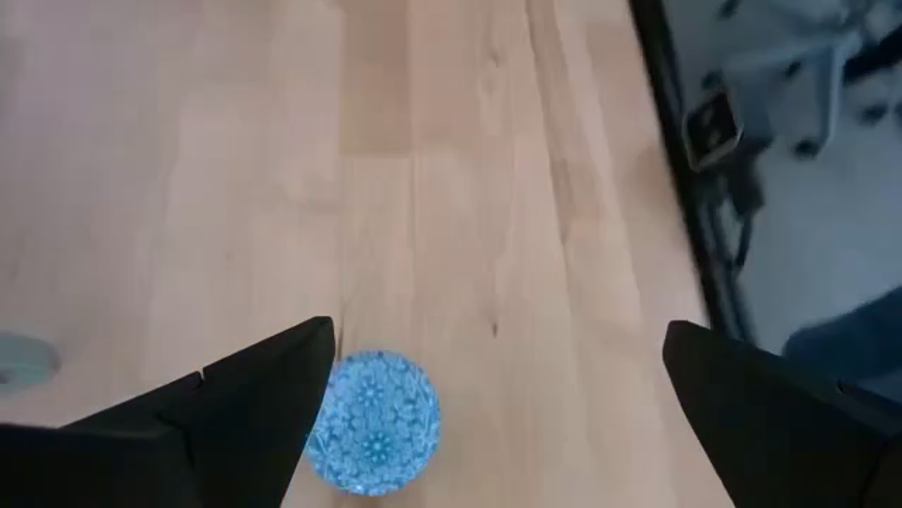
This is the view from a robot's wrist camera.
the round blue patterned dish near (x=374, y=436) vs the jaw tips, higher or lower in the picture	lower
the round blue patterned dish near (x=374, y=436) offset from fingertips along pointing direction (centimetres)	7
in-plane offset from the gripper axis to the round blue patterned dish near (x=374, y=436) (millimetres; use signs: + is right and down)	[-47, 90]
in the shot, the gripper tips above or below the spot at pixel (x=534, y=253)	below
